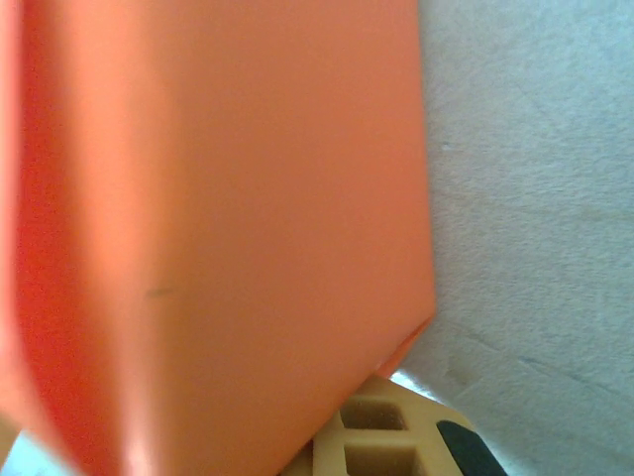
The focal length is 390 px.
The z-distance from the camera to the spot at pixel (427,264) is 8.4 cm.
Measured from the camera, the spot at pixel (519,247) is 7.8 cm away.
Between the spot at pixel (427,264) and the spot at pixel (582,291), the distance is 2.9 cm.
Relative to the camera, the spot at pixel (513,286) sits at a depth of 8.0 cm.
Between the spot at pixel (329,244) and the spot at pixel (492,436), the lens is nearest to the spot at pixel (329,244).
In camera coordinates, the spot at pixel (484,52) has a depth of 7.7 cm.
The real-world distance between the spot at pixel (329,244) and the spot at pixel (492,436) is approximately 6.2 cm.
